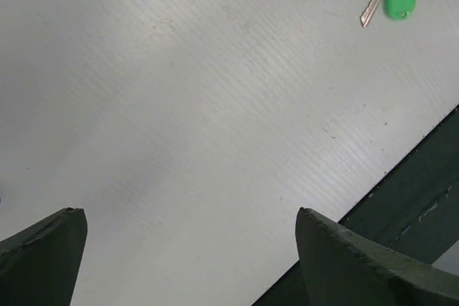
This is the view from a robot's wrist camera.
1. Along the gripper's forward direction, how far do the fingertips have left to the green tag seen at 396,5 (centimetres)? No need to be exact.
19 centimetres.
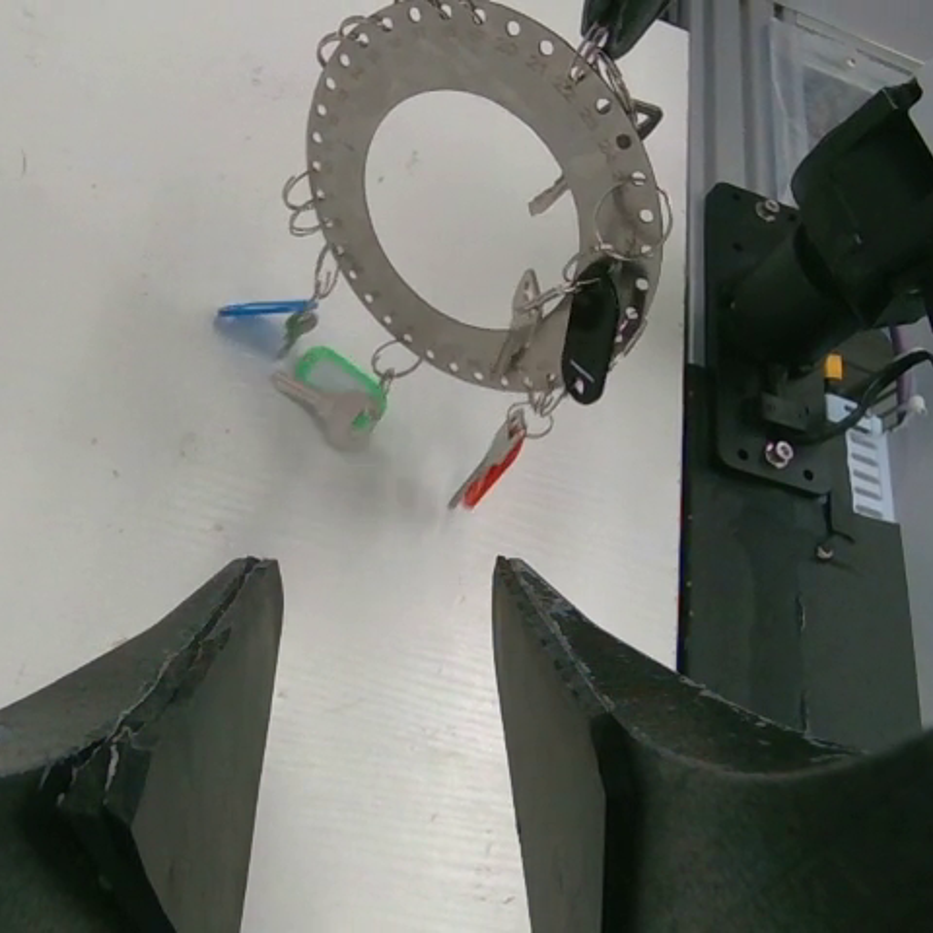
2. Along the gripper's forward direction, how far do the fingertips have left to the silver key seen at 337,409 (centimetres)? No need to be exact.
19 centimetres.
